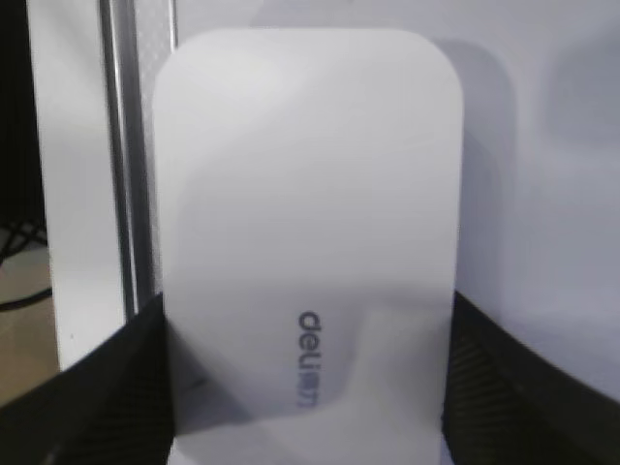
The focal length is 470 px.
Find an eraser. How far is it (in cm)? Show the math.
Location: (308, 214)
Edge pixels: (160, 246), (456, 246)
Apparent size = 456 - 160 = 296 px
Physical size ~ 5.9 cm
Depth = focal length * physical size / apparent size = 470 * 5.9 / 296 = 9.4 cm
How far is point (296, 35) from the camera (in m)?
0.09
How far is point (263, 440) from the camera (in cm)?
10.5
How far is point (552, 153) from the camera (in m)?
0.14
